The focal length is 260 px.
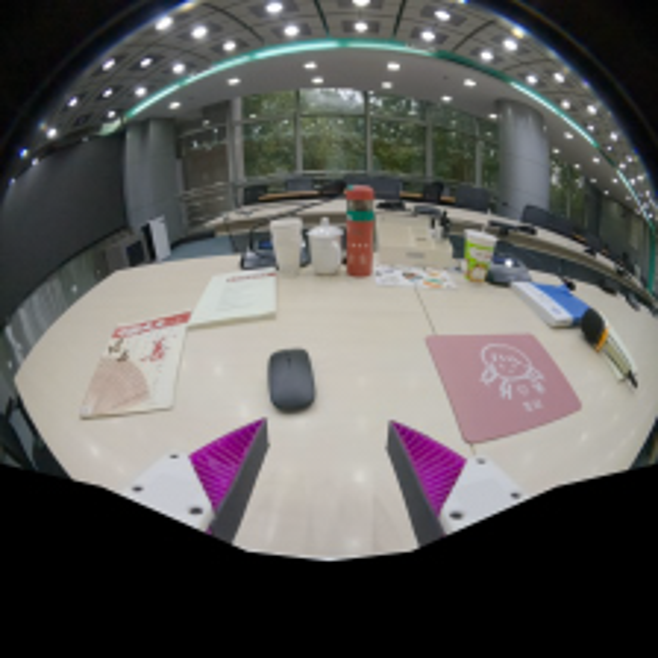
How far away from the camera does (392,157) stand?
426.5 cm

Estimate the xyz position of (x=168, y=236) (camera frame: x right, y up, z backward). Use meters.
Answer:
(-3.170, 1.811, -4.110)

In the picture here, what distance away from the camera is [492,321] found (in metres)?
0.449

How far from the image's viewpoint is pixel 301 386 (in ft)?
1.001

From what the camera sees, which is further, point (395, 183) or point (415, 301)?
point (395, 183)

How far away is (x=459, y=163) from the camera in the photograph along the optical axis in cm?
415.3

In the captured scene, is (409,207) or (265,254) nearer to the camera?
(265,254)

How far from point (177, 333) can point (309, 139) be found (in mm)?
5239

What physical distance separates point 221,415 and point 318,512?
17.0cm

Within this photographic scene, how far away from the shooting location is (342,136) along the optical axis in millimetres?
4045

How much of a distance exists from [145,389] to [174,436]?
0.116 meters

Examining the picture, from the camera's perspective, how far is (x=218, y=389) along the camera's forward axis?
32.8 cm

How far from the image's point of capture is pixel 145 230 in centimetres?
327.5

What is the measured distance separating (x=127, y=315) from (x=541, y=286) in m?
1.172

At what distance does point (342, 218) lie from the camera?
1.632 meters

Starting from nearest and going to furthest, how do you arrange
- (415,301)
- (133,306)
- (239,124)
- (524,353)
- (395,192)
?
(524,353)
(415,301)
(133,306)
(395,192)
(239,124)

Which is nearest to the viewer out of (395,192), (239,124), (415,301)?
(415,301)

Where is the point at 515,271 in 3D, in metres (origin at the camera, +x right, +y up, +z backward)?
(0.555, 0.168, -0.603)

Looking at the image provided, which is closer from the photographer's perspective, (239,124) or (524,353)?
(524,353)

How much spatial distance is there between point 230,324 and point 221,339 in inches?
1.85

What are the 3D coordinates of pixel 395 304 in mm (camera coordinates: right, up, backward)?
(134, 49, -514)

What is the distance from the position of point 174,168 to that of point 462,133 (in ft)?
20.260

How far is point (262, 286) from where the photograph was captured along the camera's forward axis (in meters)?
0.581
